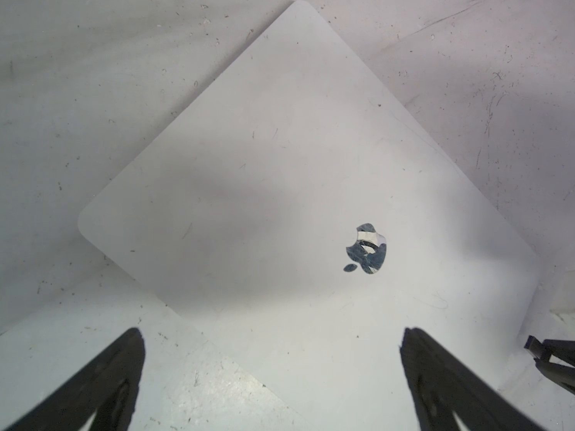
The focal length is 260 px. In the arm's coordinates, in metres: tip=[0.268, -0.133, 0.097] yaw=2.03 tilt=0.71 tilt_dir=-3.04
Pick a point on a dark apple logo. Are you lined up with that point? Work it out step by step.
Dark apple logo: pixel (367, 251)
Spot straight below the gripper: (246, 306)
Error right in the image ≈ 0.086 m
Error up in the image ≈ 0.030 m
Image right, in the arm's axes = (cos(yaw), sin(yaw)) = (cos(2.03), sin(2.03)) = (-0.443, 0.896)
Image up, in the arm's axes = (-sin(yaw), cos(yaw)) = (-0.896, -0.443)
Move = error right × image right + error up × image up = 0.086 × (-0.443, 0.896) + 0.030 × (-0.896, -0.443) = (-0.065, 0.064) m
Target = tip + move = (0.268, -0.133) + (-0.065, 0.064) = (0.203, -0.069) m
Distance to move = √((-0.065)² + 0.064²) = 0.091 m
Lined up (within 0.02 m)? 0.091 ≥ 0.02, so no
